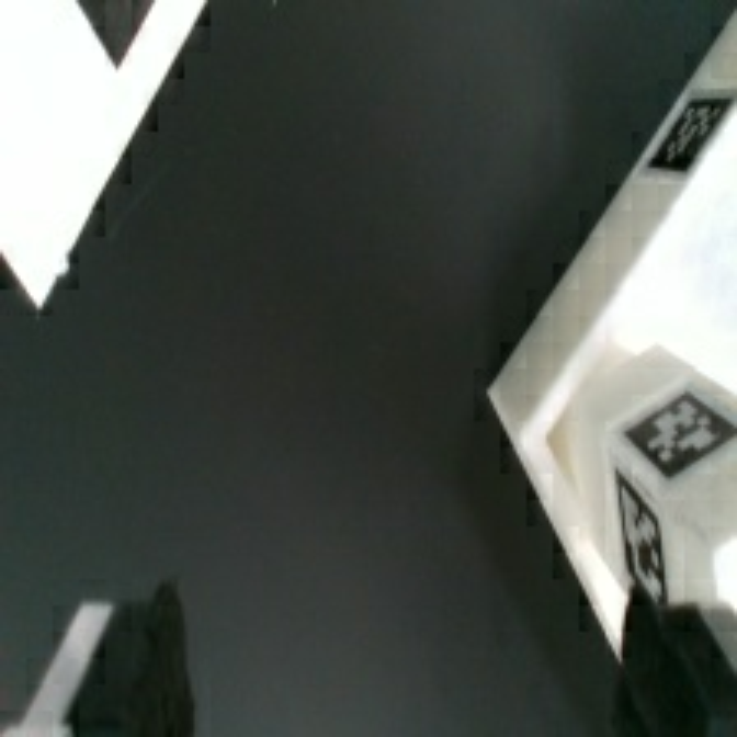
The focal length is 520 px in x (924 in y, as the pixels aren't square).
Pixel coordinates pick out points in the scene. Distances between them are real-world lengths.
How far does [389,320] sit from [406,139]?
37 millimetres

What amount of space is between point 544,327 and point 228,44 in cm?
12.3

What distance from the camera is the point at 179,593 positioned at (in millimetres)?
197

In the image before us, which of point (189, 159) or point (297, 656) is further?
point (297, 656)

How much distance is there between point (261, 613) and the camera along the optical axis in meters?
0.202

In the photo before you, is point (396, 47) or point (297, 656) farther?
point (297, 656)

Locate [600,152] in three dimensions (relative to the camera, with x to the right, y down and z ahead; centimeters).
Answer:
(8.3, -4.3, 19.0)

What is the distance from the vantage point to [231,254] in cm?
18.2

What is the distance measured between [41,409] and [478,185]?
0.161m

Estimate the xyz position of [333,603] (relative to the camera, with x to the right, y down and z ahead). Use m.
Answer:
(-0.016, 0.053, 0.204)

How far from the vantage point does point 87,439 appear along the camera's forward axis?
0.609 feet

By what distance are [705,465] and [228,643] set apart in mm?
163

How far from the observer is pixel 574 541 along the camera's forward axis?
178 mm

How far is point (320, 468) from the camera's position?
7.72 inches

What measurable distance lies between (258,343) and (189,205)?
35 millimetres

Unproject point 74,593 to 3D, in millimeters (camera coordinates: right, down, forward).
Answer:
(-111, 48, 193)

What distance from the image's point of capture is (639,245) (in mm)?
169

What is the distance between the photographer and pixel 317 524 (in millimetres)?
199

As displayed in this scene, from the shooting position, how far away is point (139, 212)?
0.176 meters

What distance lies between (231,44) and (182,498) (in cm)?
9.3
